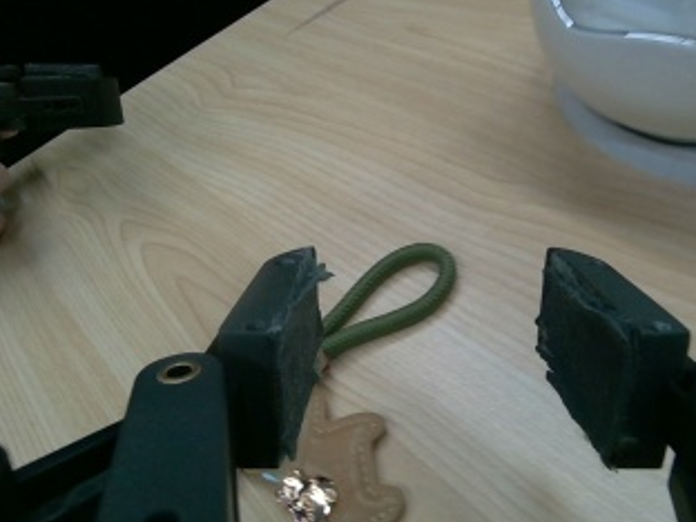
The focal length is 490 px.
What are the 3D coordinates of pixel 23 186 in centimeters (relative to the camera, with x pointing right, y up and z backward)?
(-21.1, 4.9, -33.5)

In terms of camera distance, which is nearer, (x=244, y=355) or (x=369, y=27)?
(x=244, y=355)

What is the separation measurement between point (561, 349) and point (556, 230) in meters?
0.115

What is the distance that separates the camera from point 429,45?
0.307m

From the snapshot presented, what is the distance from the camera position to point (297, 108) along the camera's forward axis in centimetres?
30.3

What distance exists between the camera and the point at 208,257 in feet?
0.787

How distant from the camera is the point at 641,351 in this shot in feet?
0.215

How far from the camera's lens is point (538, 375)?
15.7 centimetres

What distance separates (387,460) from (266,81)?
26.8 cm

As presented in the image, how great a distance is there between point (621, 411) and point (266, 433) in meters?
0.053

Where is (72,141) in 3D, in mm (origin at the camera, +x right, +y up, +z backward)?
(-193, 84, -358)

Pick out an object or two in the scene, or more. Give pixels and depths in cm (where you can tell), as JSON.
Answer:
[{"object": "tan leather tag", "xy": [351, 456], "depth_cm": 15.6}, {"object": "metal ring", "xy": [304, 494]}]

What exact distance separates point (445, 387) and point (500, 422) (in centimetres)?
2.2

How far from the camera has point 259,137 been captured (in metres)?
0.294

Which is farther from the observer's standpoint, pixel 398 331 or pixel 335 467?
pixel 398 331

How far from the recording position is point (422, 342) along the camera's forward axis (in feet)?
0.581

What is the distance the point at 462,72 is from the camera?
0.912 feet

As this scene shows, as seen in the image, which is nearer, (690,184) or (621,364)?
(621,364)
